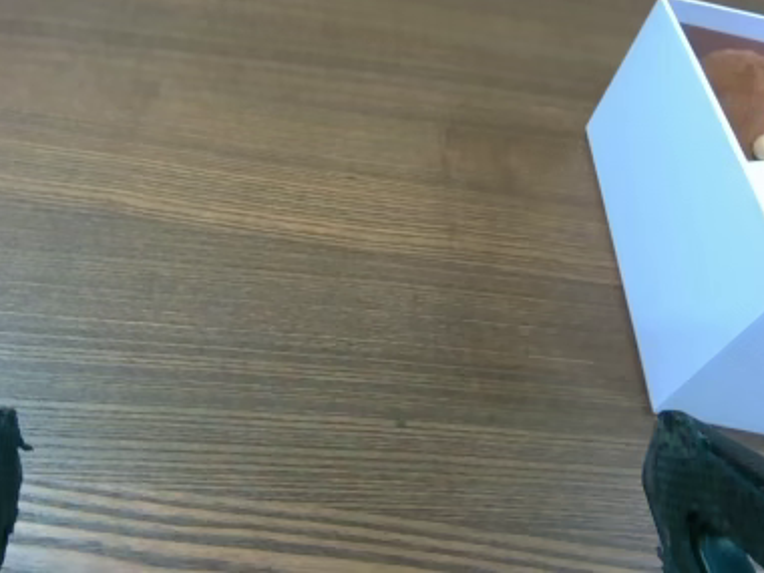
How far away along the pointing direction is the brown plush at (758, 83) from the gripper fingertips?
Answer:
22.1 cm
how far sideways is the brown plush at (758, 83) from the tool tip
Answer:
19.3 cm right
